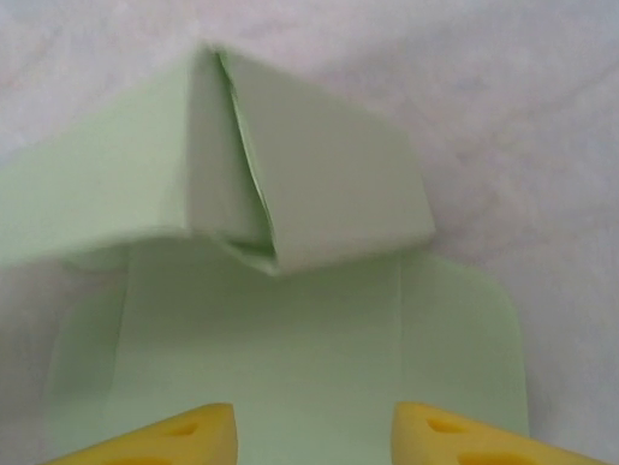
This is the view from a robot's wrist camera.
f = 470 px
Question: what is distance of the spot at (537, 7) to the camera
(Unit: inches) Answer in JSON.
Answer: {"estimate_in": 8.1}

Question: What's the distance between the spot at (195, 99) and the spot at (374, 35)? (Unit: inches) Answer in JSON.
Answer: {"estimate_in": 6.7}

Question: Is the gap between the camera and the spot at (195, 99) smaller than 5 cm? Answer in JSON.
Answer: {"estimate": false}

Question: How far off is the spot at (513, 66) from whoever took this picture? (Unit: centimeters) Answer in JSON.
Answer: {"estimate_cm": 20.1}

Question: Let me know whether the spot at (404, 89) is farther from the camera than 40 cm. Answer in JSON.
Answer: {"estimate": false}

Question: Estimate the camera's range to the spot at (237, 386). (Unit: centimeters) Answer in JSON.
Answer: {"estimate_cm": 19.4}

